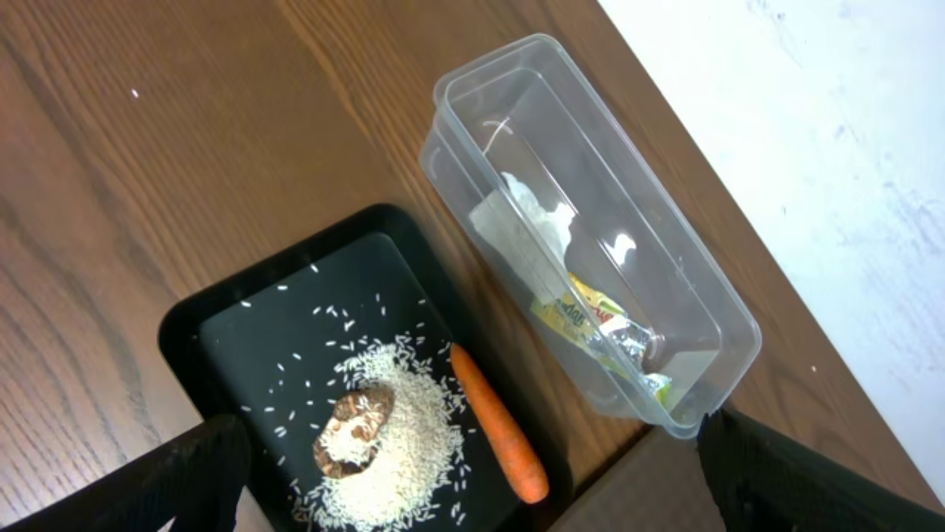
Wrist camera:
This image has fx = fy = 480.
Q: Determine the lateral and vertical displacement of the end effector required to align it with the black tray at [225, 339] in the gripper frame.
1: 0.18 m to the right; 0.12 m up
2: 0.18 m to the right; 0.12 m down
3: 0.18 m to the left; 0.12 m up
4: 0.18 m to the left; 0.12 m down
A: 4
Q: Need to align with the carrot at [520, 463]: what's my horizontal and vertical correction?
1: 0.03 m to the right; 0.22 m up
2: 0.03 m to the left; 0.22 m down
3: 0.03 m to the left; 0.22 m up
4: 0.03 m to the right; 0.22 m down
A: 4
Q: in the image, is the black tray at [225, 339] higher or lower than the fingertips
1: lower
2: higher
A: 2
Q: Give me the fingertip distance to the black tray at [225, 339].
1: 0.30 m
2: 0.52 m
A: 1
